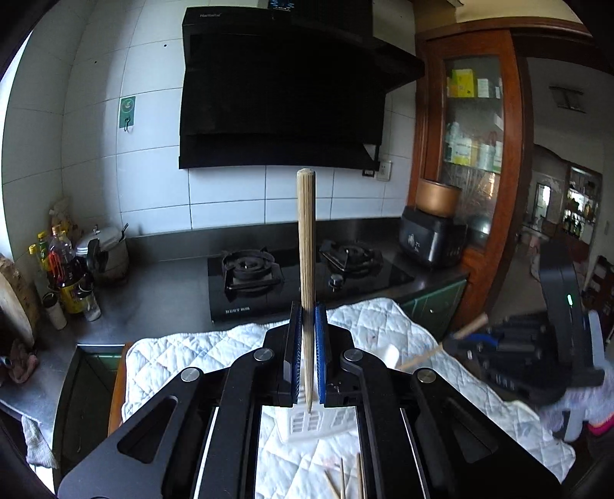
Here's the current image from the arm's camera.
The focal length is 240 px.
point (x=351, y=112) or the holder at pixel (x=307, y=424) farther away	point (x=351, y=112)
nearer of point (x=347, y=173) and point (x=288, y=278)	point (x=288, y=278)
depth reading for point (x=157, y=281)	72.9 centimetres
